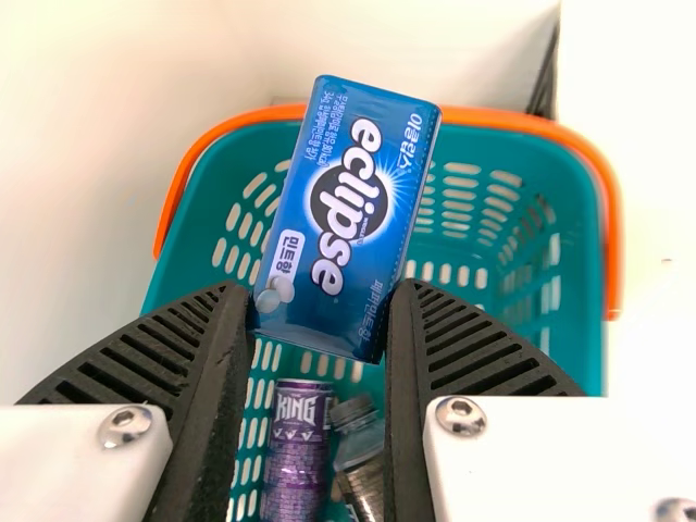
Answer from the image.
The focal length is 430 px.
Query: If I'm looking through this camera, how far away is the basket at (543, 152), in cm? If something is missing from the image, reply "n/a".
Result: About 26.6 cm.
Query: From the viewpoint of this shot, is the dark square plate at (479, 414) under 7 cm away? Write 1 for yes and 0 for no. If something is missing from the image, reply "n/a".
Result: n/a
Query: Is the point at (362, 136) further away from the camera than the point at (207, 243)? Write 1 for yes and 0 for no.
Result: 0
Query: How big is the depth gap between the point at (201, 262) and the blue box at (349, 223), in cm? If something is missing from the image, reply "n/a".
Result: About 18.0 cm.
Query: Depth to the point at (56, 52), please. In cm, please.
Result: About 27.2 cm.
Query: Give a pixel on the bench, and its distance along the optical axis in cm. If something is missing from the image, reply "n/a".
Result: n/a
